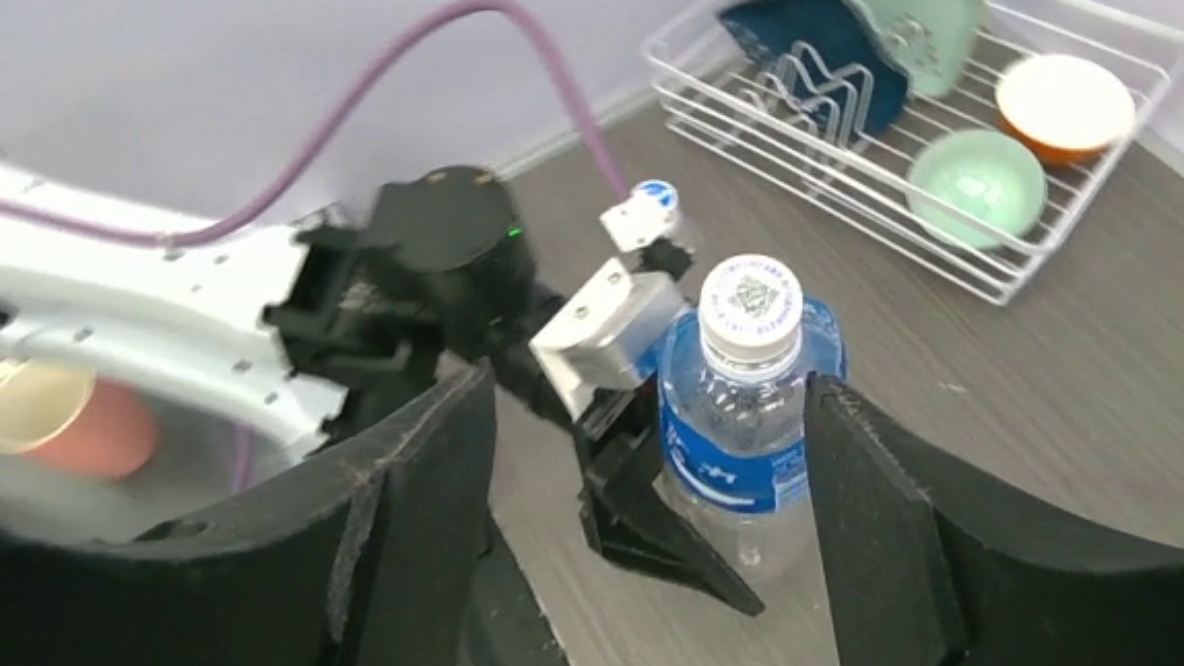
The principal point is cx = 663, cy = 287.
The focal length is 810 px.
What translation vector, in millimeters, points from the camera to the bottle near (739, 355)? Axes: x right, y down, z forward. 22, 19, 228
